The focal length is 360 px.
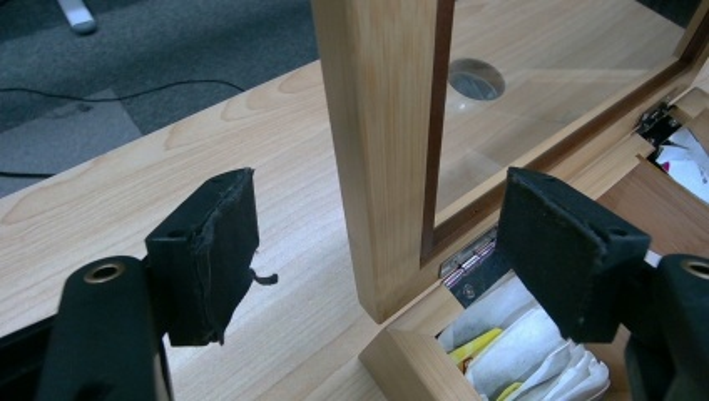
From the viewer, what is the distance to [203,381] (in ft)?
0.56

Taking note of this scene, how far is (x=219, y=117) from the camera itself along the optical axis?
0.825 feet

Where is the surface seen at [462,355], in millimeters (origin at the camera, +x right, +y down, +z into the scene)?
(43, 61, 144)

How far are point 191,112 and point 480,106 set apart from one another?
1.02 meters

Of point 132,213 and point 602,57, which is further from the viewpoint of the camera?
point 602,57

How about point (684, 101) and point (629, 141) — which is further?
point (684, 101)

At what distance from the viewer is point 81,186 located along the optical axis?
0.703 feet

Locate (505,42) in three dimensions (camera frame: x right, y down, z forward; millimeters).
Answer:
(139, -145, 330)

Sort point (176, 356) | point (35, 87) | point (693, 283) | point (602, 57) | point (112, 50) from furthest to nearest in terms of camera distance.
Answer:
1. point (112, 50)
2. point (35, 87)
3. point (602, 57)
4. point (176, 356)
5. point (693, 283)

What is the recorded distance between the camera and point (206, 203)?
0.08 metres

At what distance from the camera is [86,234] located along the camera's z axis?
20.0cm

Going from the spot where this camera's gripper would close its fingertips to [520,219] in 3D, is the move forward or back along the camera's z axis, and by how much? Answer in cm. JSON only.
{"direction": "back", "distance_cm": 2.7}

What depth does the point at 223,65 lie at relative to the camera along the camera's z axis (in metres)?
1.21

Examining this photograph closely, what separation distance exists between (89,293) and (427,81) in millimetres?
72

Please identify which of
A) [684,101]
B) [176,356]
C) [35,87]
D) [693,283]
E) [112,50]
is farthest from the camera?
[112,50]

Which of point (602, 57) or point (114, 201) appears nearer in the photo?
point (114, 201)

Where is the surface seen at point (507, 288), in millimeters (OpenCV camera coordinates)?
(65, 37, 153)

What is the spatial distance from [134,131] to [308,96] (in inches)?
38.65

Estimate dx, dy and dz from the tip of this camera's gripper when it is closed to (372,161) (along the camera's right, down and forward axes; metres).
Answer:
(-0.001, -0.003, -0.033)

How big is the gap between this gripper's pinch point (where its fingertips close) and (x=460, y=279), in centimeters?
5.4

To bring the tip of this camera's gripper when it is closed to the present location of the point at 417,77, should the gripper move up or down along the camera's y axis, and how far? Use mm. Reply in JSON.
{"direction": "up", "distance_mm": 19}

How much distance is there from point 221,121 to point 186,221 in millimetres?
196

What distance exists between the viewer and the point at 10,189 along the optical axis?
0.91 meters

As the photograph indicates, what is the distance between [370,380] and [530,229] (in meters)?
0.14

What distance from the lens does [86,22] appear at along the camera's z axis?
3.913 feet

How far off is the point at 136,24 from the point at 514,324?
154.1 cm

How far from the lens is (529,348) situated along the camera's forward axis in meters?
0.15
